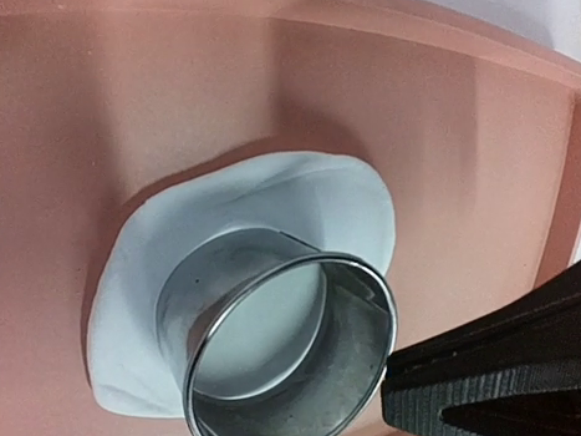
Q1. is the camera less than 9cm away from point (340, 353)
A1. no

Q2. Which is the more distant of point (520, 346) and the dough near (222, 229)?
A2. the dough near (222, 229)

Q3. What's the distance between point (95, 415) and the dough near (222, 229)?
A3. 8.6cm

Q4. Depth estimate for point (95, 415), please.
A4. 13.3cm

